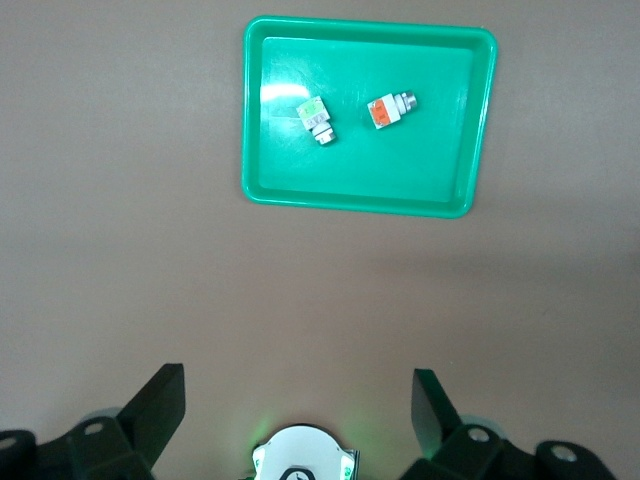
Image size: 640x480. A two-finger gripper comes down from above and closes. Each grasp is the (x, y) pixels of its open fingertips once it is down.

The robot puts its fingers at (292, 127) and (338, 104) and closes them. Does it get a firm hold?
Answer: Yes

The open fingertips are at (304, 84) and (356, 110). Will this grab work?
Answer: No

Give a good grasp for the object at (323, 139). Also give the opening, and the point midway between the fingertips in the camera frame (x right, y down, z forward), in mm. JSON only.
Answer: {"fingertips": [[300, 131], [336, 113]], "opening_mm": 56, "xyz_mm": [-7, -175, 555]}

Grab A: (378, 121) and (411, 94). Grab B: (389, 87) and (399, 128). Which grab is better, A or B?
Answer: B

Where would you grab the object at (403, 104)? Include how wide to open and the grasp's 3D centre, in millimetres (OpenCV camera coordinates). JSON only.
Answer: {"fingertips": [[384, 88], [399, 127]], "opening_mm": 56, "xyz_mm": [97, -192, 545]}

